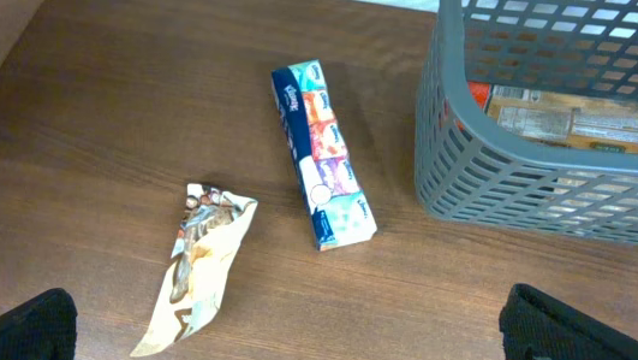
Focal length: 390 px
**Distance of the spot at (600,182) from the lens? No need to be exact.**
32 cm

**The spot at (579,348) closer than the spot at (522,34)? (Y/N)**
Y

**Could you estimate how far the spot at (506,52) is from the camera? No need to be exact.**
54 cm

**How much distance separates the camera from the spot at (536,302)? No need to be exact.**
9 cm

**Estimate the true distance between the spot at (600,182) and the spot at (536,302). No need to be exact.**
29 cm

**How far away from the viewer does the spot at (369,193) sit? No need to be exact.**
55 cm

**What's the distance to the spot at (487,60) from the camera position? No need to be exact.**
56 cm

